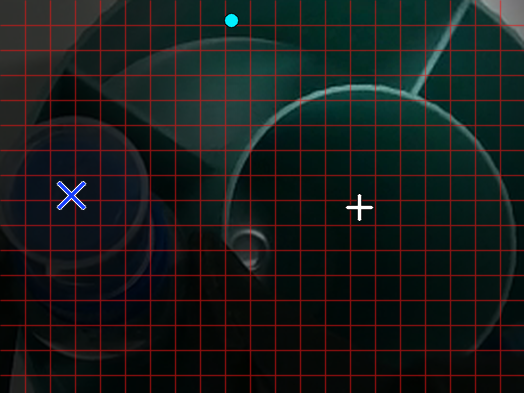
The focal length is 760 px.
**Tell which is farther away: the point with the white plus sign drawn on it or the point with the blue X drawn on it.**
the point with the white plus sign drawn on it

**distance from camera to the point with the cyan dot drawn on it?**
around 21.2 cm

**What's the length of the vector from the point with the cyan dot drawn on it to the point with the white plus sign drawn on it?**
around 6.2 cm

